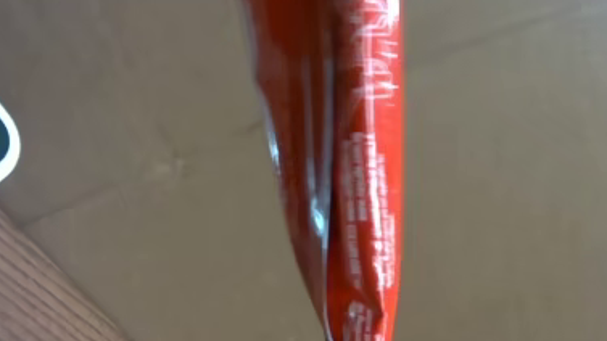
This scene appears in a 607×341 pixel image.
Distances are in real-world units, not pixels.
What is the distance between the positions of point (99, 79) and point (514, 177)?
0.284 meters

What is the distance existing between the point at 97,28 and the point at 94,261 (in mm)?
176

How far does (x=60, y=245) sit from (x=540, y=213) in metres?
0.352

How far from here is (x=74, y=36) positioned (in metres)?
0.328

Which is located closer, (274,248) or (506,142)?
(506,142)

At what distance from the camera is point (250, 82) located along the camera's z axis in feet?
1.107

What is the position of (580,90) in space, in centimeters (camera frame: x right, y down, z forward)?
(18.4, -5.3, 32.7)

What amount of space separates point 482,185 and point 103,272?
29.1 cm

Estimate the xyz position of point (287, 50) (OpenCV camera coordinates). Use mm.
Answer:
(-2, -18, 82)

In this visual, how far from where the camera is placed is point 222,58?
331 mm

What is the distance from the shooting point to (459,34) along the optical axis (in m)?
0.314

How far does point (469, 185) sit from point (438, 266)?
7.7 centimetres

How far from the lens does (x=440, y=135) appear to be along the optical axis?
349 millimetres

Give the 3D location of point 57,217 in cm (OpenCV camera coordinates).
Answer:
(-17.2, 3.4, 39.1)

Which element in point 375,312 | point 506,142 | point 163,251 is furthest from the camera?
point 163,251

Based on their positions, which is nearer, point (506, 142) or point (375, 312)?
point (375, 312)

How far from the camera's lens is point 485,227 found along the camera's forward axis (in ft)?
1.263

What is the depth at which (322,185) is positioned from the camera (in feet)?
0.262

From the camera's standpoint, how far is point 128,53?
1.089 feet

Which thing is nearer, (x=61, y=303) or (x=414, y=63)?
(x=414, y=63)

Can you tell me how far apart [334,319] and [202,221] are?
0.323 m

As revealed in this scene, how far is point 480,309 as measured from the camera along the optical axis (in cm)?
42.8

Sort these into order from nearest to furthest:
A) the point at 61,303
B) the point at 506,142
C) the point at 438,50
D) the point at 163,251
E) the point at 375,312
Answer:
1. the point at 375,312
2. the point at 438,50
3. the point at 506,142
4. the point at 61,303
5. the point at 163,251
